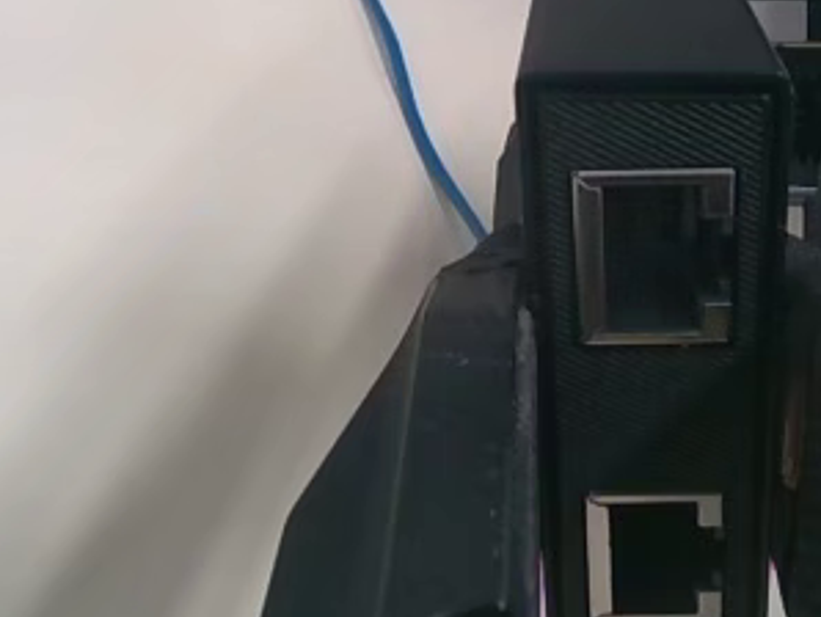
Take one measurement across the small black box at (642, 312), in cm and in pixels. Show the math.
Real span: about 1.9 cm
Opposite edges: (533, 312), (781, 312)
Span in the image = 781 - 533 = 248 px
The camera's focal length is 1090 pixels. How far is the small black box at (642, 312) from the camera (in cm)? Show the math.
Distance = focal length * real span / span in the image = 1090 * 1.9 / 248 = 8.4 cm
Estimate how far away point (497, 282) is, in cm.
8.7
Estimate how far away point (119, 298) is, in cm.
27.1
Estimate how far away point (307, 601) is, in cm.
6.0
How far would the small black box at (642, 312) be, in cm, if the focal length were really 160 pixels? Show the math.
Distance = focal length * real span / span in the image = 160 * 1.9 / 248 = 1.2 cm
